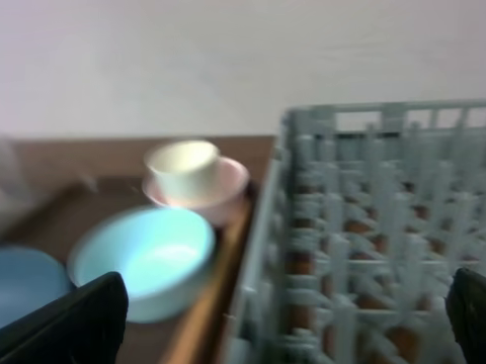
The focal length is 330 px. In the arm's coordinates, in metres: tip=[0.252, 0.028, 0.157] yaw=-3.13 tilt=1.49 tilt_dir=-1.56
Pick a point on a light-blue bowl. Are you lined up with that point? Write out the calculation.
Light-blue bowl: at (143, 257)
Spot straight below the gripper: below the image
Gap right in the image ≈ -0.158 m
Gap up in the image ≈ 0.194 m
Image right, in the arm's axes = (cos(yaw), sin(yaw)) = (cos(-3.13), sin(-3.13)) = (-1.000, -0.012)
Image up, in the arm's axes = (-sin(yaw), cos(yaw)) = (0.012, -1.000)
Move = gap right × image right + gap up × image up = -0.158 × (-1.000, -0.012) + 0.194 × (0.012, -1.000) = (0.160, -0.192) m
New position = tip + move = (0.252, 0.028) + (0.160, -0.192) = (0.412, -0.164) m
Distance to move = √(0.160² + (-0.192)²) = 0.250 m
Lined up (within 0.02 m)? 0.250 ≥ 0.02, so no
